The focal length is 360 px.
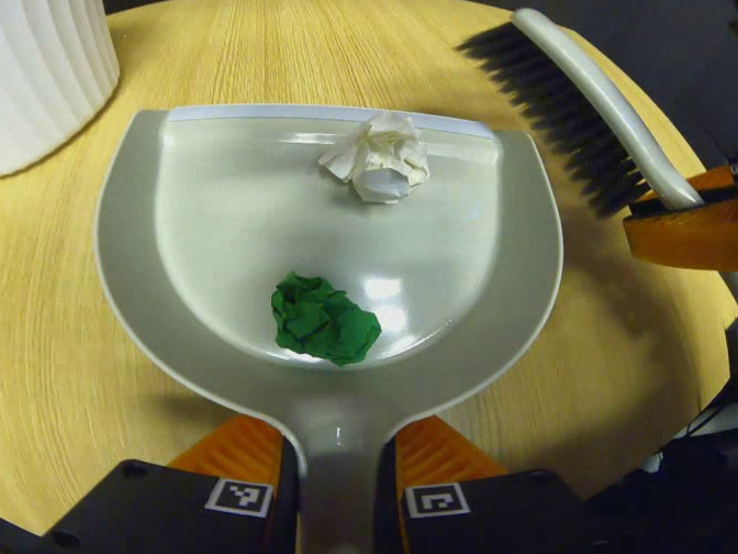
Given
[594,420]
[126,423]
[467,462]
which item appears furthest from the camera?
[594,420]

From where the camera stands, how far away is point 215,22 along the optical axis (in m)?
0.261

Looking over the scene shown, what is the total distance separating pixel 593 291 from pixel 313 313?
0.204 meters

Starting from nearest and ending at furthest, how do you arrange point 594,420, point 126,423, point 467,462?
1. point 467,462
2. point 126,423
3. point 594,420

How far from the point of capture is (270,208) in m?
0.163

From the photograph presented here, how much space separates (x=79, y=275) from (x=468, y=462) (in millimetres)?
216

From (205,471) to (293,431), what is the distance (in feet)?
0.112

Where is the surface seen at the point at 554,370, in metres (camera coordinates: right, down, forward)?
(0.117, 0.069, 0.194)

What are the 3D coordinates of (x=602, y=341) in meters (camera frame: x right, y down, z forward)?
(0.169, 0.056, 0.210)

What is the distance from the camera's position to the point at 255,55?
24.6 centimetres

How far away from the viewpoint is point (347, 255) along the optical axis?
166 millimetres

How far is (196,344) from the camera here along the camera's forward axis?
0.132m

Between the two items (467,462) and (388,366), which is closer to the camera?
(467,462)

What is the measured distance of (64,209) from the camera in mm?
162

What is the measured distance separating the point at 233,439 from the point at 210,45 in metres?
0.362

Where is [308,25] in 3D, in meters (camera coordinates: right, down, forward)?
(-0.058, -0.303, 0.280)

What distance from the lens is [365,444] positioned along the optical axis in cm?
10.7

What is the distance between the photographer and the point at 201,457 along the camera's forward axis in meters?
0.088

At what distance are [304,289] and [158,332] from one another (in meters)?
0.067

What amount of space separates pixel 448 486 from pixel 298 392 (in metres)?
0.074

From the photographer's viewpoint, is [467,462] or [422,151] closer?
[467,462]

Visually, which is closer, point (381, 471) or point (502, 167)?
point (381, 471)

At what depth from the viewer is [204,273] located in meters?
0.151
